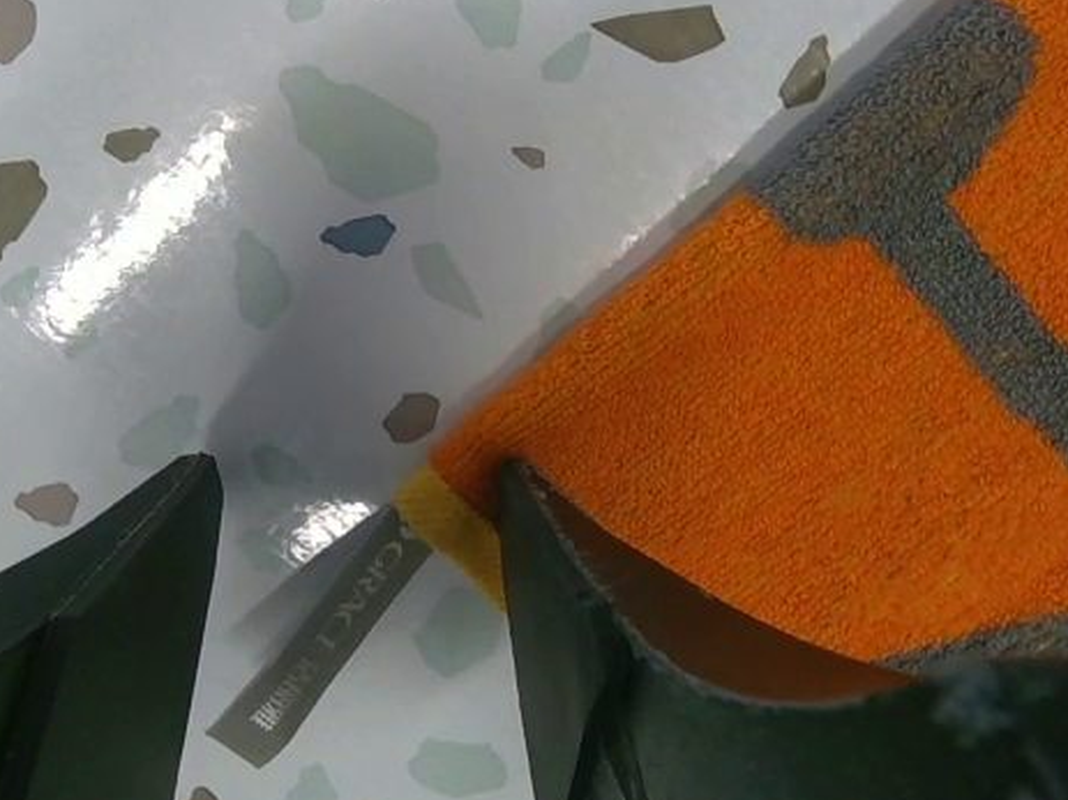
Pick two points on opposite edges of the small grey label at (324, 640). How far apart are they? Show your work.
Actual span ≈ 1.1 cm
Endpoints: (302, 623), (348, 658)
Apparent span = √((348 - 302)² + (658 - 623)²) = 58 px
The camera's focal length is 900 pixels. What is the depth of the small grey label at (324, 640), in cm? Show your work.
Depth = focal length · actual span / apparent span = 900 · 1.1 / 58 = 17.1 cm
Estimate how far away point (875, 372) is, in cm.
14.2
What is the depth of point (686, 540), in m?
0.152
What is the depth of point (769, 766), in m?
0.048
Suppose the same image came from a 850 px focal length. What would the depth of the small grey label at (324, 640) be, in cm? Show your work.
Depth = focal length · actual span / apparent span = 850 · 1.1 / 58 = 16.1 cm
